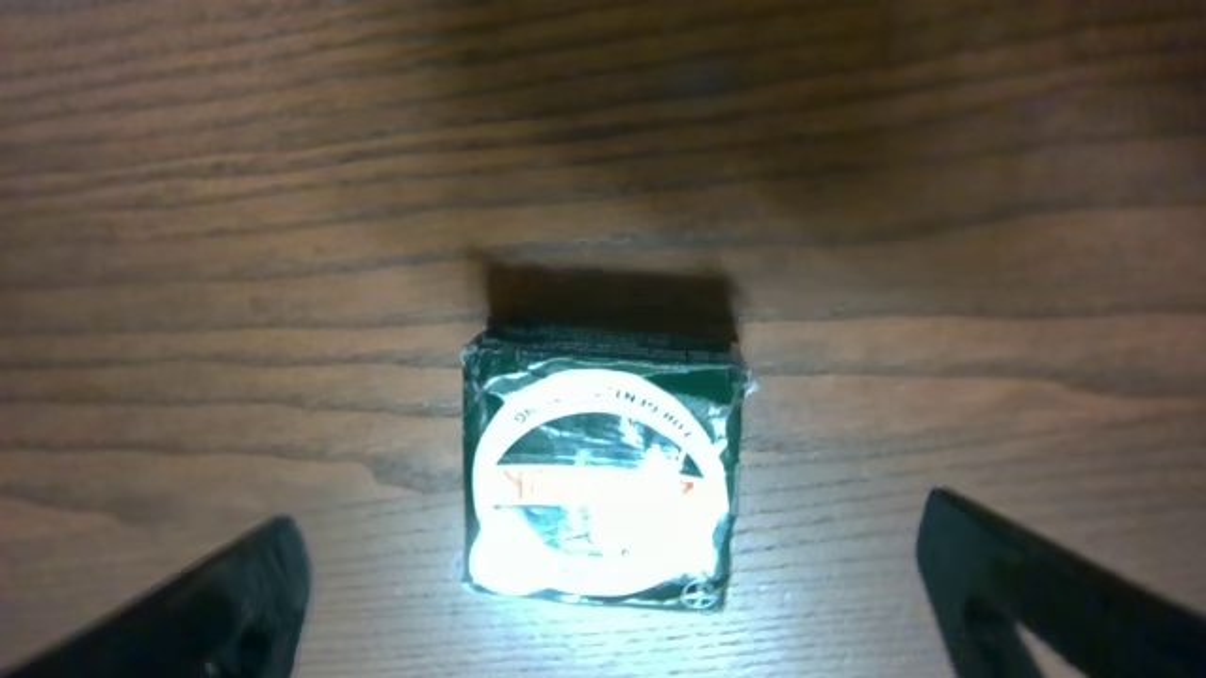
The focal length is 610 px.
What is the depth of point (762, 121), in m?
0.141
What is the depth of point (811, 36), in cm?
13.7
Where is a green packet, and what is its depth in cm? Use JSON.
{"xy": [600, 407], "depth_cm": 13.2}
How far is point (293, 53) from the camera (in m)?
0.146
